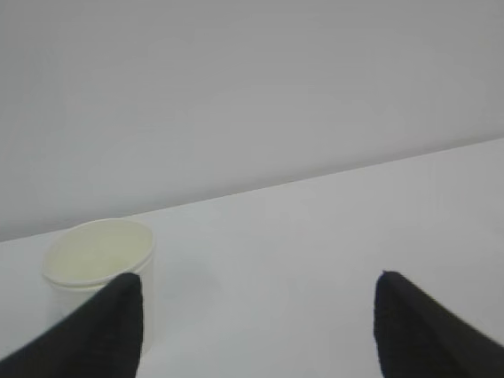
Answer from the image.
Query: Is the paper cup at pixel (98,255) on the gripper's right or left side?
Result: left
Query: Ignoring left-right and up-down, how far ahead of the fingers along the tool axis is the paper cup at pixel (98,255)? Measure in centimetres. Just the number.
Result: 17.0
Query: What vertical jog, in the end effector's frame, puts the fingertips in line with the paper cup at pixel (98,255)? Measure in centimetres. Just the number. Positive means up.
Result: -8.2
